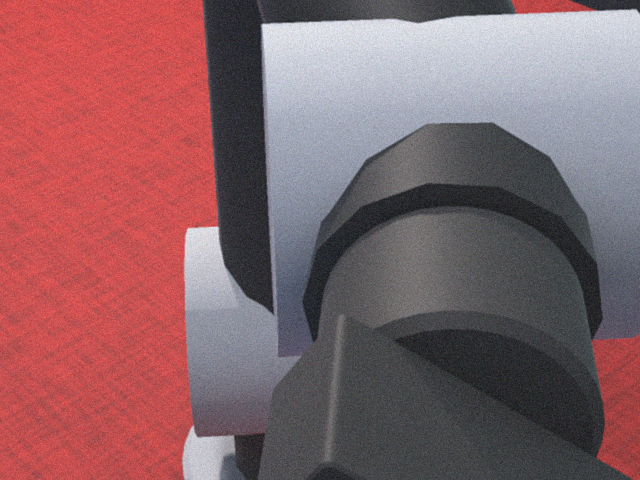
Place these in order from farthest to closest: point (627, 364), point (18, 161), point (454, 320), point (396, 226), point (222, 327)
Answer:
point (18, 161) > point (627, 364) > point (222, 327) > point (396, 226) > point (454, 320)

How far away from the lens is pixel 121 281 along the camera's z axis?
849 millimetres

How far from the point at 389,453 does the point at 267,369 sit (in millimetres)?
326

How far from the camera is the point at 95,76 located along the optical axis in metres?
1.098

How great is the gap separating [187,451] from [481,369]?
0.421 m

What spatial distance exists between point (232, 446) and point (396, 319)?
1.365 feet

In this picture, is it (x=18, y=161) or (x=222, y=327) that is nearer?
(x=222, y=327)

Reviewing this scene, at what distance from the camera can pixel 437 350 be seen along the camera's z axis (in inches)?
10.66

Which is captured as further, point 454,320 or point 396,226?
point 396,226

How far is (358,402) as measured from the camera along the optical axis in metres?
0.245

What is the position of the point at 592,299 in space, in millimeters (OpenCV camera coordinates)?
(74, 16, 322)

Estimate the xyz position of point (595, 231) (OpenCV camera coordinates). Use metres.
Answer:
(0.079, -0.002, 0.338)

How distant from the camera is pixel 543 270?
0.958 ft

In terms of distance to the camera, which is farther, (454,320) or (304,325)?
(304,325)

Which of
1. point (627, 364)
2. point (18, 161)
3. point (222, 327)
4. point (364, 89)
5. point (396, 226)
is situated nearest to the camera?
point (396, 226)

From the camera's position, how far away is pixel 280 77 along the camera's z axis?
33.9 centimetres

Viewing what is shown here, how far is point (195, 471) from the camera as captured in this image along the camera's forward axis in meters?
0.654

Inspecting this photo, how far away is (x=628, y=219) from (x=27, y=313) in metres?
0.568

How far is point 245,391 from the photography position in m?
0.566

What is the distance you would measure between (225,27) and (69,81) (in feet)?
2.084

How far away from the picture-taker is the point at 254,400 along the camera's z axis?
0.568 meters

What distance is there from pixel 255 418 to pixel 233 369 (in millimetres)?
34

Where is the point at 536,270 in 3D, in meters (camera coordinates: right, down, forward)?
(0.053, 0.008, 0.290)
